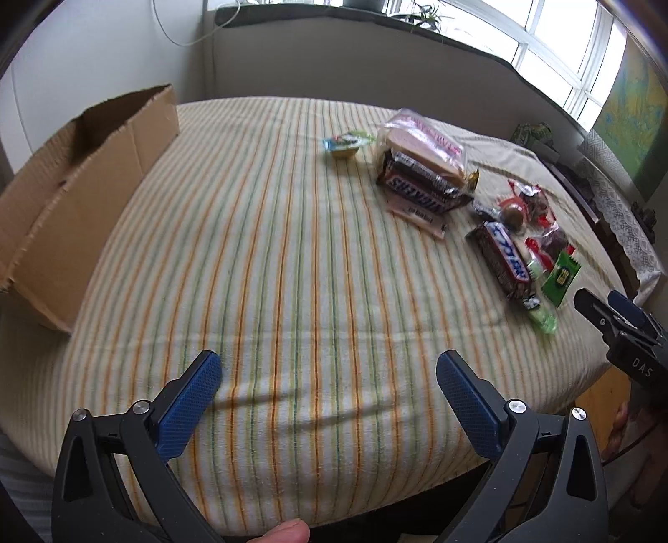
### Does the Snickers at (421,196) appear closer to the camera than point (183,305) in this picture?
No.

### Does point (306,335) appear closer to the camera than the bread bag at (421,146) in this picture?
Yes.

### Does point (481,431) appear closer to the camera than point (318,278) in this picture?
Yes.

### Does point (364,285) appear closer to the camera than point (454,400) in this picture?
No.

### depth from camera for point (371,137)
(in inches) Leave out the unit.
8.2

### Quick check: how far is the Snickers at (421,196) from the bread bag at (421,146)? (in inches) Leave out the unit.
1.9

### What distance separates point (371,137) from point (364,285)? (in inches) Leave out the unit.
5.9

